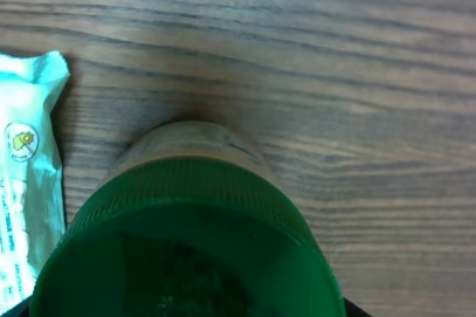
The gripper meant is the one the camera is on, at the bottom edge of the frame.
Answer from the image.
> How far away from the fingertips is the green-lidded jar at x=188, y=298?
3.0 centimeters
